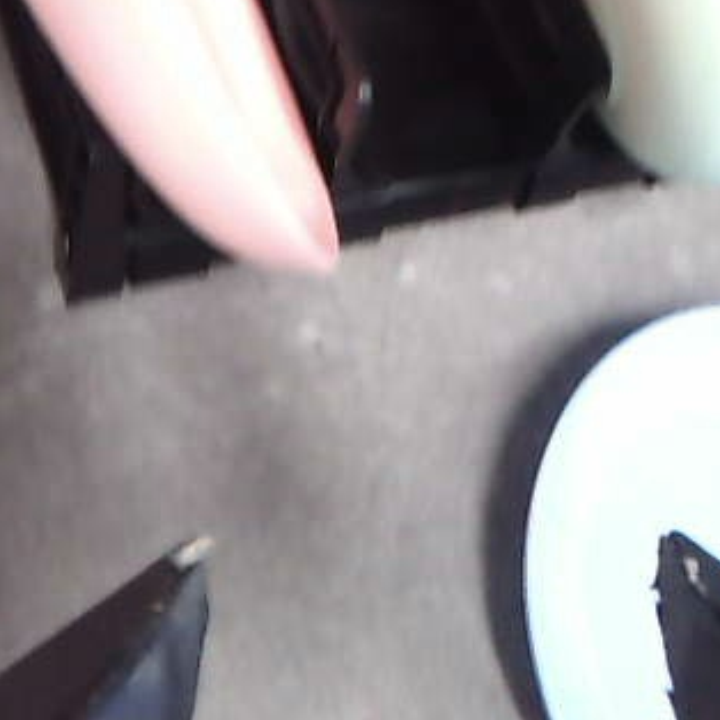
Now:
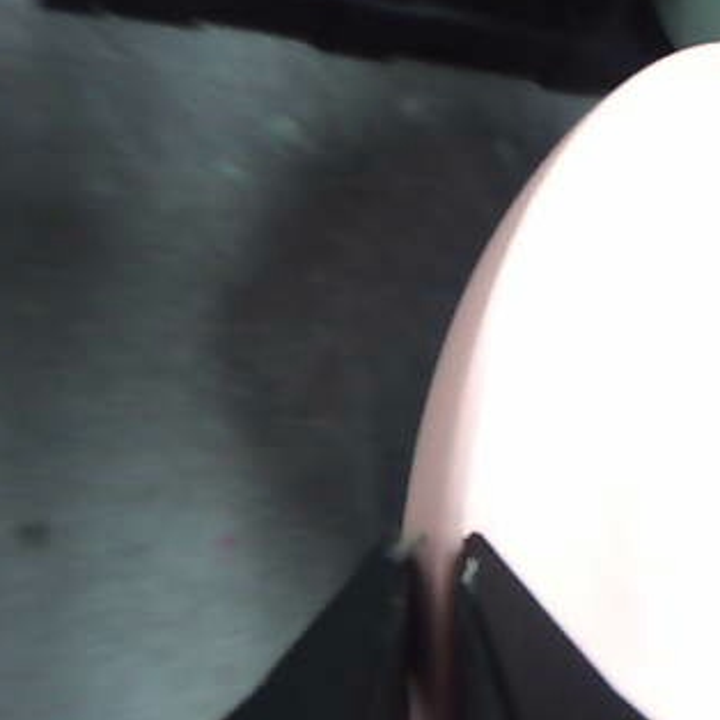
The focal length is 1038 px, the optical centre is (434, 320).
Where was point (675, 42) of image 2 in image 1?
[621, 144]
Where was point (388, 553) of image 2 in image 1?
on the gripper
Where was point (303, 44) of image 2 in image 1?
hidden
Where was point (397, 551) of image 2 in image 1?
on the gripper
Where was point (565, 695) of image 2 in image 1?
on the gripper
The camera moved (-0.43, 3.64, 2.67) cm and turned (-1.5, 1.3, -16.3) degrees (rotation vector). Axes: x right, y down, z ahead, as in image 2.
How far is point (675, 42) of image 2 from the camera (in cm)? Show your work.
In image 1: (621, 144)
Lens distortion: small
With the camera's turn undone = (621, 144) rotated by (1.5, -1.3, 16.3) degrees = (643, 173)
Disparity in y = 173 - 42 = 131 px
Pixels from centre = 173 - 320 = -147 px
Depth = (focal length × move down - pixels from centre × move ahead) / disparity = (1038 × 3.64 - (-147) × 2.67) / 131 = (3778.32 - (-392.49)) / 131 = 4170.81 / 131 = 31.8 cm
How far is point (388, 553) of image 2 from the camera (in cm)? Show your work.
In image 1: it moves with the camera, so can't triangulate
Estimated depth ≈ 11.5 cm
